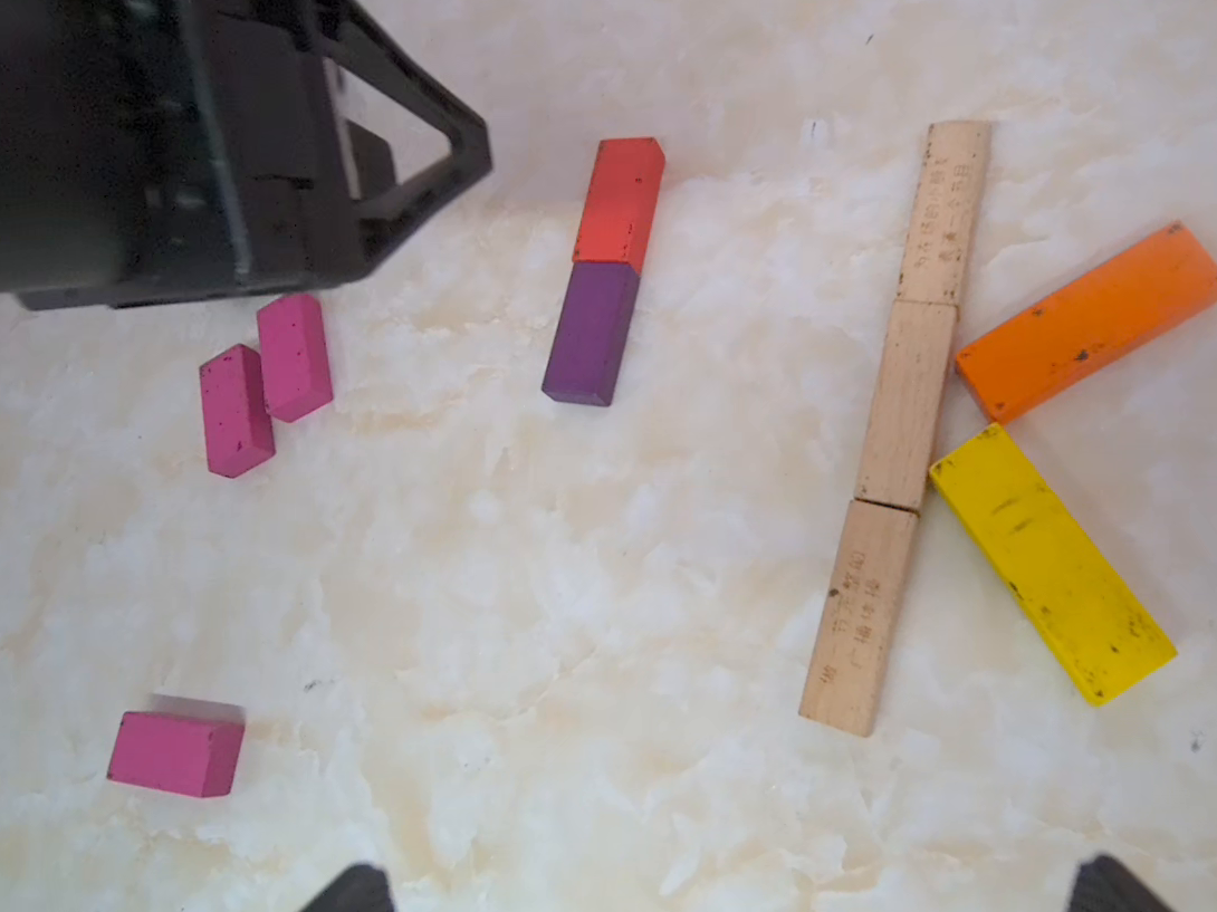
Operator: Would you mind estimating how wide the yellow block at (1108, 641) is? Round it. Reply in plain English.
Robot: The yellow block at (1108, 641) is roughly 3 centimeters across.
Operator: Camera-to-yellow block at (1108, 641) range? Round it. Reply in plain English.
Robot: From where the picture was taken, the yellow block at (1108, 641) is about 24 centimeters away.
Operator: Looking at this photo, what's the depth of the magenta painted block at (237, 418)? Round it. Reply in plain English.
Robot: Relative to the camera, the magenta painted block at (237, 418) sits at a depth of 38 centimeters.
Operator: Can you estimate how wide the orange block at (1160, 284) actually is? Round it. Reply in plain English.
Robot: The true width of the orange block at (1160, 284) is 3 centimeters.
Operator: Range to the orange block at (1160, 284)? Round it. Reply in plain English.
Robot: Relative to the camera, the orange block at (1160, 284) sits at a depth of 27 centimeters.
